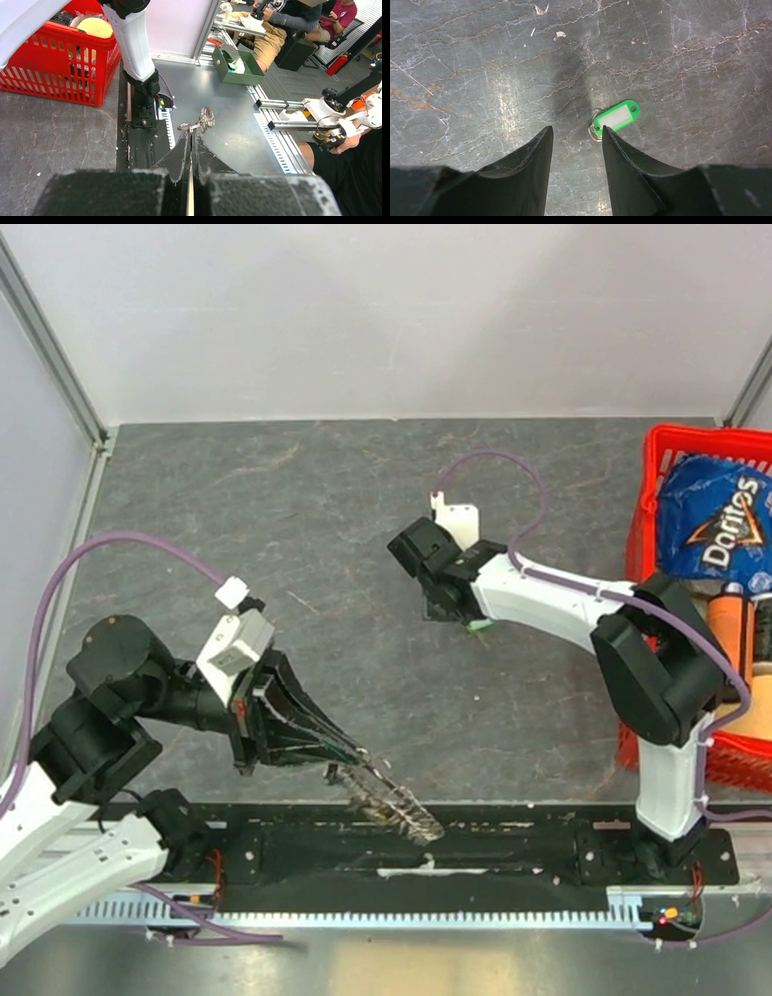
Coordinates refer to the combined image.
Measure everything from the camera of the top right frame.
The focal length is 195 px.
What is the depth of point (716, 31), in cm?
17.7
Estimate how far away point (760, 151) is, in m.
0.215
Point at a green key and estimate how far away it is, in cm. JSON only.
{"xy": [617, 117], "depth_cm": 18.2}
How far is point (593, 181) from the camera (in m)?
0.203
